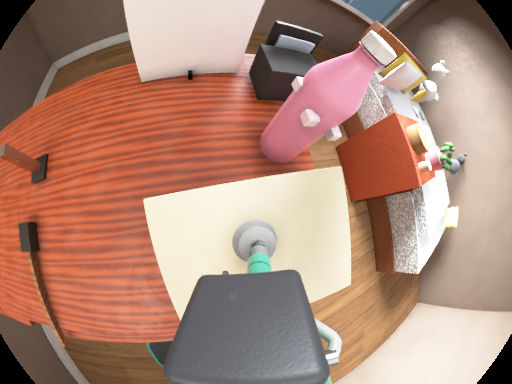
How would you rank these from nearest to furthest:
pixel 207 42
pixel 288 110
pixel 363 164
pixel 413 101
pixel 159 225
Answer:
1. pixel 159 225
2. pixel 288 110
3. pixel 207 42
4. pixel 363 164
5. pixel 413 101

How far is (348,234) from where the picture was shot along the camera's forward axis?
19.0cm

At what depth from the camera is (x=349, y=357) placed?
3.634ft

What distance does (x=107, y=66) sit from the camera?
0.921 meters

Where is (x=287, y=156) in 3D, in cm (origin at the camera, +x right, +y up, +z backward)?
(5.3, 6.0, -28.9)

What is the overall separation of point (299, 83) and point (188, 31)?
8.81 inches

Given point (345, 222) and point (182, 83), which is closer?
point (345, 222)

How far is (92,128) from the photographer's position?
0.225 m

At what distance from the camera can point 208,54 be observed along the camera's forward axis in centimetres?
26.4

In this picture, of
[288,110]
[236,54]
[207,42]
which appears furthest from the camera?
[236,54]

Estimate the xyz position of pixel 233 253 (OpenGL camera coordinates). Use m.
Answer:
(-0.022, -0.060, -0.164)

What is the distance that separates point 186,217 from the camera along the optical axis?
15.6cm

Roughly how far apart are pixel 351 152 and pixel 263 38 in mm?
1625

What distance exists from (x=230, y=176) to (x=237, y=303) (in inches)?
10.44

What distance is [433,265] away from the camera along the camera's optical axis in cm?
147.2

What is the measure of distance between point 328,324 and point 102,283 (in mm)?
1599

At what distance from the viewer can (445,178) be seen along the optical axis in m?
1.306

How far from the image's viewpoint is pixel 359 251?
131.6 centimetres

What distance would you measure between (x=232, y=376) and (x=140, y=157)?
0.317m

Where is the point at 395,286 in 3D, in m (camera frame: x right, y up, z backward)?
(1.689, -1.144, -1.439)

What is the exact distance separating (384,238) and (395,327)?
169.6cm

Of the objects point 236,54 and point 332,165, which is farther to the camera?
point 332,165
